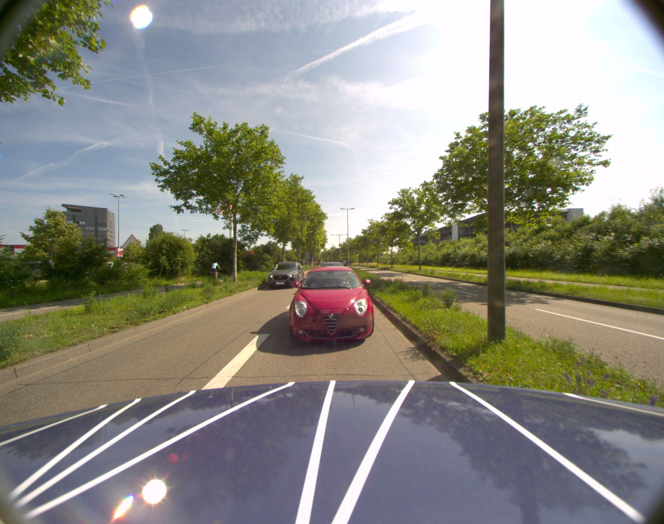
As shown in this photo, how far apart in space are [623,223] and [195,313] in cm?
3207

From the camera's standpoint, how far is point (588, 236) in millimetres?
23173

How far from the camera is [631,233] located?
1901cm

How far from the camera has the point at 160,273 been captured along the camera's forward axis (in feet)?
61.9

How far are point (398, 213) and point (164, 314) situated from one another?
28334 mm

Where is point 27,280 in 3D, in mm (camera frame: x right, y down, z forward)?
(-14037, 723, 10703)

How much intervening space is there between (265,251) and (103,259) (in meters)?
38.6

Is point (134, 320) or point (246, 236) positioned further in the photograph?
point (246, 236)

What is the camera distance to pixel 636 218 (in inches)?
864

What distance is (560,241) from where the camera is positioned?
26193 mm

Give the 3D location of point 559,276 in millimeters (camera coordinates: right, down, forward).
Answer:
(18117, 975, 18689)

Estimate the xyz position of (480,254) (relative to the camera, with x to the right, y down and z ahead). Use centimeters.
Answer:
(2282, -149, 3608)

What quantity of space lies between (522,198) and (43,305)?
24.6 metres

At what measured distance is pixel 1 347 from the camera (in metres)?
3.77

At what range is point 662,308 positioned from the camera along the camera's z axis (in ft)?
24.1

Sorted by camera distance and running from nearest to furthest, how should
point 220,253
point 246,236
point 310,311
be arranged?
point 310,311 < point 220,253 < point 246,236

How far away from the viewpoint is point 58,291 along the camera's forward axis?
1173 cm

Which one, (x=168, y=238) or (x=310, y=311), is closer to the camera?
(x=310, y=311)

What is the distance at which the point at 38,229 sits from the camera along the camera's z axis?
58.4ft

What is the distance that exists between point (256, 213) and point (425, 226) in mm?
22920

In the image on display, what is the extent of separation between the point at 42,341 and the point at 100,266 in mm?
11669

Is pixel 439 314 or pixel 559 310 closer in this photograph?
pixel 439 314

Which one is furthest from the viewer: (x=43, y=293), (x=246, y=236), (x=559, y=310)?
(x=246, y=236)
